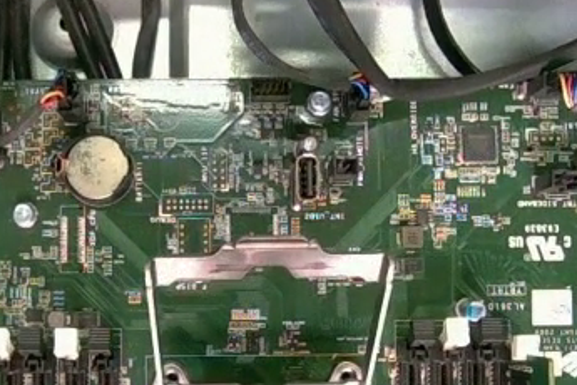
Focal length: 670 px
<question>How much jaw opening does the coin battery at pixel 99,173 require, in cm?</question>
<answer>2.3 cm</answer>
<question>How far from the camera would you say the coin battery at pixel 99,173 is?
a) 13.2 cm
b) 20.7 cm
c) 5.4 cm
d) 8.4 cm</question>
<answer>b</answer>
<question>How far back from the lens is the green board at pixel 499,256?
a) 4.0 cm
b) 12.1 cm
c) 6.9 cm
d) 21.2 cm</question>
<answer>d</answer>
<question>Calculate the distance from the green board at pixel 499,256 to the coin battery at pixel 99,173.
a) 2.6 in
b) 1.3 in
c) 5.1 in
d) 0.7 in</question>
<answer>c</answer>
